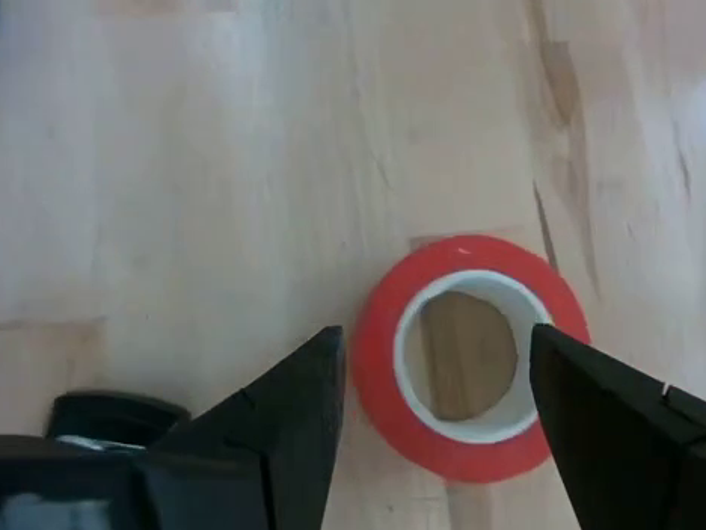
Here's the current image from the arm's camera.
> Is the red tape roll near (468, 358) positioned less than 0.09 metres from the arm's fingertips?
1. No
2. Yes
2
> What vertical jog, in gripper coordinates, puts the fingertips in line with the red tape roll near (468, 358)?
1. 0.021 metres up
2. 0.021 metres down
2
